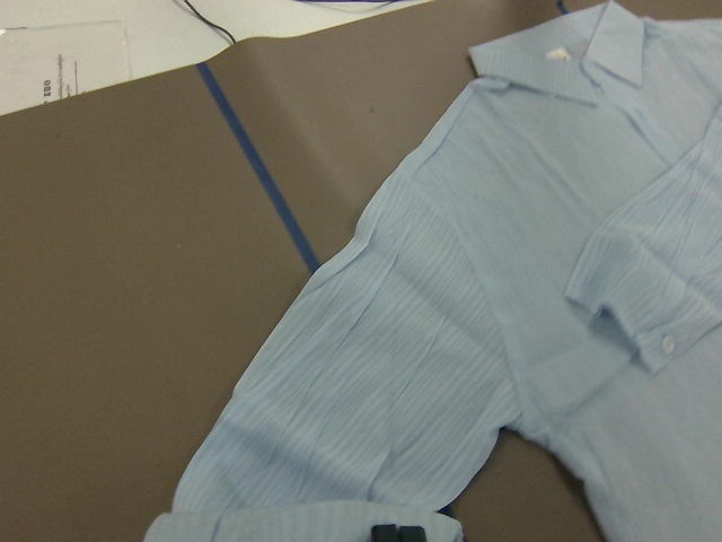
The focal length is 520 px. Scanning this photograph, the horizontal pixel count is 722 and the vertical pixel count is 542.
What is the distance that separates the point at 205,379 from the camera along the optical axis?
0.367m

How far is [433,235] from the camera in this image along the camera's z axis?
17.81 inches

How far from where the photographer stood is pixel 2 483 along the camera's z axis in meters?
0.318

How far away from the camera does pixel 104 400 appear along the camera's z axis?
0.351 metres

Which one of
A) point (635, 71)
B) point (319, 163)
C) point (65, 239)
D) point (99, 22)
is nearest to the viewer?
point (65, 239)

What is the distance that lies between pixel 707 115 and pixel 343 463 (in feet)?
1.823

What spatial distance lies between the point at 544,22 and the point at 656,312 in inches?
14.28

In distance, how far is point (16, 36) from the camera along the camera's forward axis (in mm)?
626

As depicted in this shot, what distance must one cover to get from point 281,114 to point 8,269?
10.33 inches

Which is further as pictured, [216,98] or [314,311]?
[216,98]

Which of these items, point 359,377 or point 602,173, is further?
point 602,173

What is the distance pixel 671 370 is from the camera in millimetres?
428

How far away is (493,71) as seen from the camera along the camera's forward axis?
0.557 meters

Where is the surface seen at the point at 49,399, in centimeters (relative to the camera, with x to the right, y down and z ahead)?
(-20.6, 8.2, 34.5)

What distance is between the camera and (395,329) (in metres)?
0.399

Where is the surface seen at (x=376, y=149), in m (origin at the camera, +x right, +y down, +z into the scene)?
(0.014, -0.119, 0.500)

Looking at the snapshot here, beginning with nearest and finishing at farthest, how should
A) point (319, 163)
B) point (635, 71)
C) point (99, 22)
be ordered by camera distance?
point (319, 163) < point (635, 71) < point (99, 22)

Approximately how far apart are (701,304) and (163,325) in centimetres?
44.1

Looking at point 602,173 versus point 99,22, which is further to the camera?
point 99,22

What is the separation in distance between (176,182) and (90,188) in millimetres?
66

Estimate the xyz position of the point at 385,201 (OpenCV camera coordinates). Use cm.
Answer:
(2.1, -6.4, 46.2)

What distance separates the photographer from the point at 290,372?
0.369 meters

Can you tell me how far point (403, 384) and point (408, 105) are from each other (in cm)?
29.5
